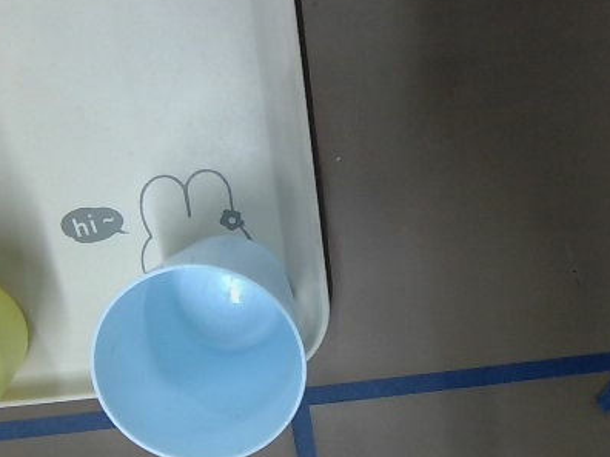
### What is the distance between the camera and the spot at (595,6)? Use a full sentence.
The camera sees the spot at (595,6) at a depth of 29.8 cm.

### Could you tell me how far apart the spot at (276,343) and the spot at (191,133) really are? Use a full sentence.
The vector from the spot at (276,343) to the spot at (191,133) has a length of 10.0 cm.

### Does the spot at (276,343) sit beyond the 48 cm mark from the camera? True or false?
false

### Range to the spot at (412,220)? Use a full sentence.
The estimated depth of the spot at (412,220) from the camera is 32.3 cm.

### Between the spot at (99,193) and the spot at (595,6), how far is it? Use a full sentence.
The distance from the spot at (595,6) to the spot at (99,193) is 22.9 cm.

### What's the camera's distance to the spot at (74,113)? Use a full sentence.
Relative to the camera, the spot at (74,113) sits at a depth of 31.3 cm.

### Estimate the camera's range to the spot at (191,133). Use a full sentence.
The camera sees the spot at (191,133) at a depth of 31.4 cm.

